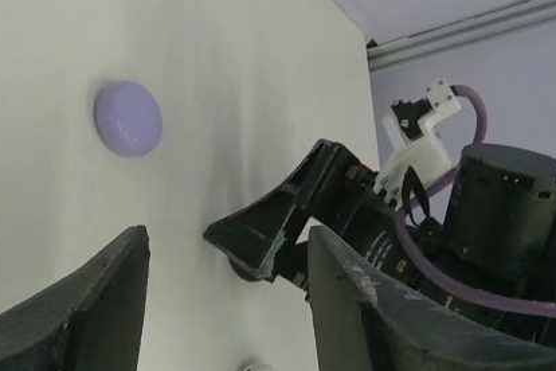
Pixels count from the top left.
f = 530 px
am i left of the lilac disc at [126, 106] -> No.
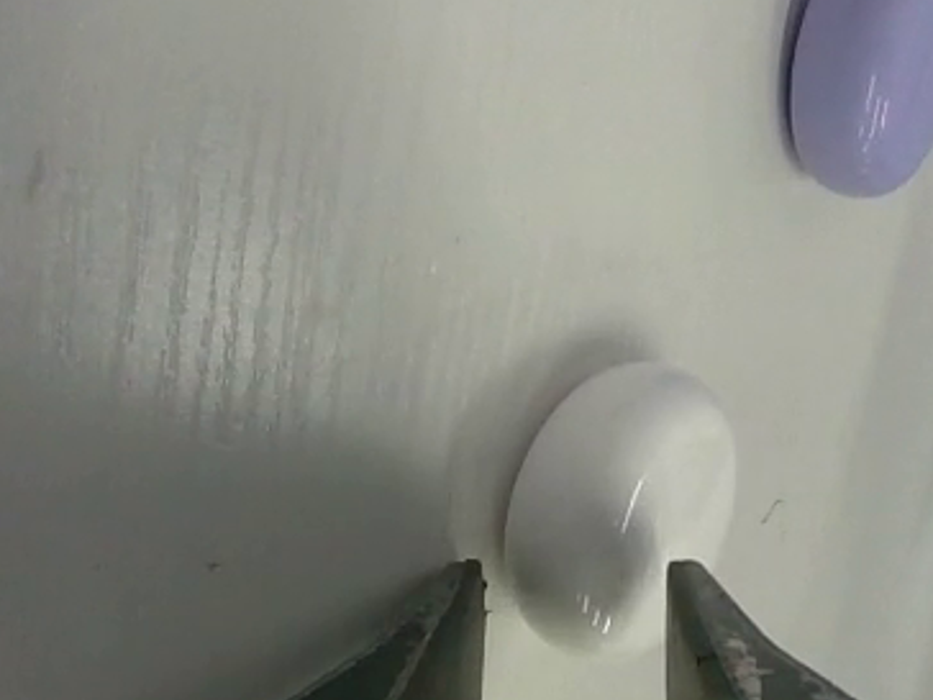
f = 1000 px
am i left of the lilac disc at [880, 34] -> Yes.
